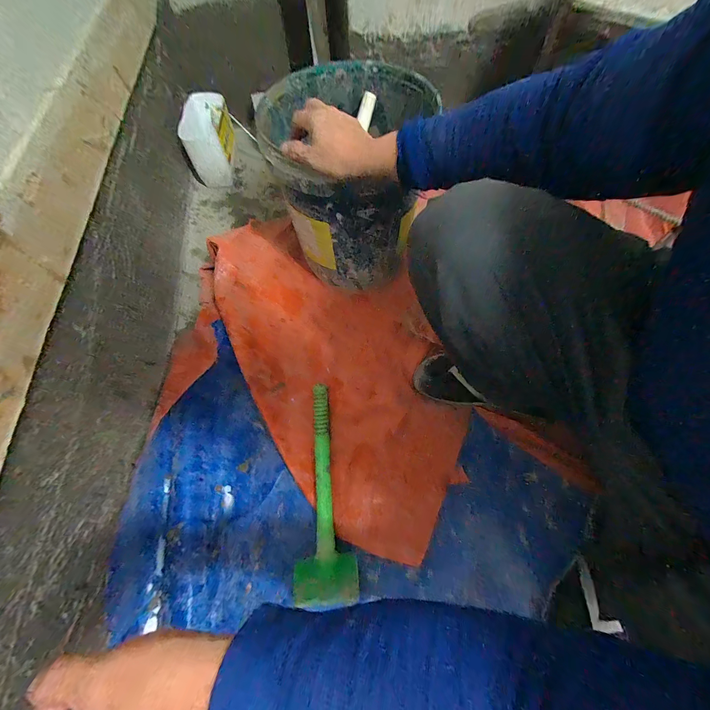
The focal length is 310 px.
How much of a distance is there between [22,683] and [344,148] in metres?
0.706

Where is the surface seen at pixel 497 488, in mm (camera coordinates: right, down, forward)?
(252, 237, 542)

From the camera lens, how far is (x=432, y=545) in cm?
51.9

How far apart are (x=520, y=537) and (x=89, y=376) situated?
72.5 cm

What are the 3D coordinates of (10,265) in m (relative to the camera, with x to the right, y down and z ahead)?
(-0.394, -0.102, 0.349)

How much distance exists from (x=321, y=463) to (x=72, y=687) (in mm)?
376

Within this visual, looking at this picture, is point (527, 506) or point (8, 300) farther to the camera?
point (527, 506)

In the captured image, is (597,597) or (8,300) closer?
(8,300)

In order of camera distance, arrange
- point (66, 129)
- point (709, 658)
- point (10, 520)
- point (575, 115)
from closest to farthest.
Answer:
1. point (575, 115)
2. point (10, 520)
3. point (709, 658)
4. point (66, 129)

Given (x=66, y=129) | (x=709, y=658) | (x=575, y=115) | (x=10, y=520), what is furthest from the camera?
(x=66, y=129)

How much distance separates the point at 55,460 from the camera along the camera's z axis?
15.39 inches

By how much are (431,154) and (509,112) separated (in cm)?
9.7

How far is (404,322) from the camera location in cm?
66.3

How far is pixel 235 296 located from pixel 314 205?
0.269 m

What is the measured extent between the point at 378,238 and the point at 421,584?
1.983 ft

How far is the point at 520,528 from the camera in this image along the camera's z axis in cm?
51.8

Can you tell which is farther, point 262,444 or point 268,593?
point 262,444

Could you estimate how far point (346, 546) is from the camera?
49.6 centimetres

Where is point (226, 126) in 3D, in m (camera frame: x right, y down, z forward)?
(-0.381, -0.678, 0.908)

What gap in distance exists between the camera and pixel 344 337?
2.284 feet

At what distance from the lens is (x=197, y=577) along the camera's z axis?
1.532 feet

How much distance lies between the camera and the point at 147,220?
67.2 cm

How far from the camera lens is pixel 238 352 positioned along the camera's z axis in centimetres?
62.8
